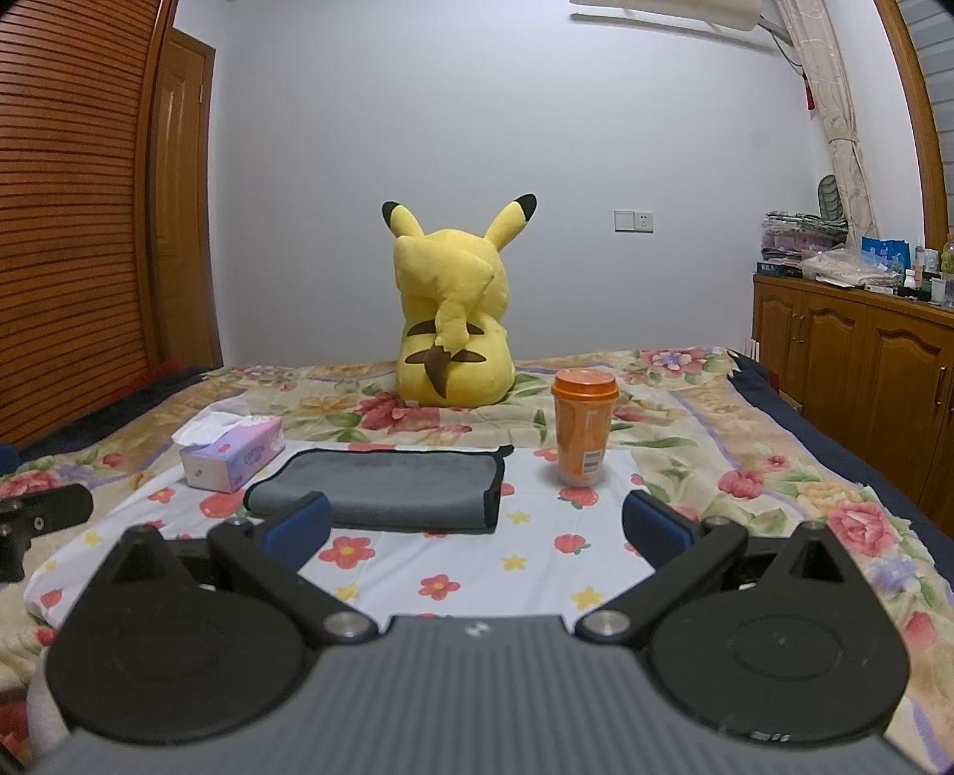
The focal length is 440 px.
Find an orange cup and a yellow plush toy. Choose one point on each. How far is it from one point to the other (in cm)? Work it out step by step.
Orange cup: pixel (584, 394), depth: about 49.9 cm
Yellow plush toy: pixel (448, 273), depth: about 79.6 cm
Difference in the image plane: about 28.5 cm
Depth difference = 79.6 - 49.9 = 29.7 cm
Distance = sqrt(difference in the image plane^2 + depth difference^2) = sqrt(28.5^2 + 29.7^2) = 41.2 cm
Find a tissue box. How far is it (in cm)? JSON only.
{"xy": [220, 467], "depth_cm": 50.4}
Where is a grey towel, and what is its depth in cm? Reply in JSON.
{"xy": [445, 490], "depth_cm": 50.8}
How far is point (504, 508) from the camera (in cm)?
49.8
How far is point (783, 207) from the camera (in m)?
1.572
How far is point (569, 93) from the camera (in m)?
1.553
